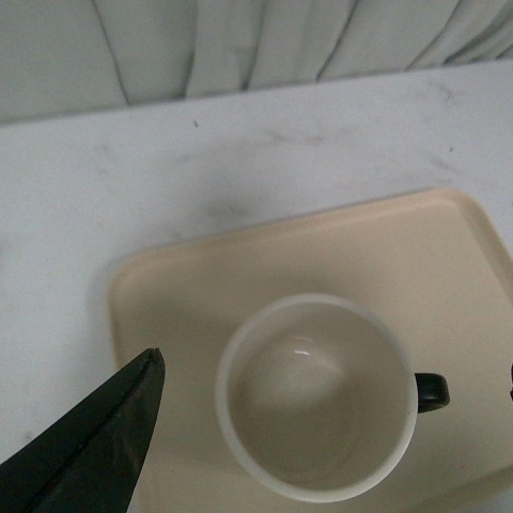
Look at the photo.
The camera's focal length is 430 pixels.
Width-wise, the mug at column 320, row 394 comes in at 91 mm.
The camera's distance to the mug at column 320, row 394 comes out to 273 mm.
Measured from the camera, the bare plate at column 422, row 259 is 333 mm away.
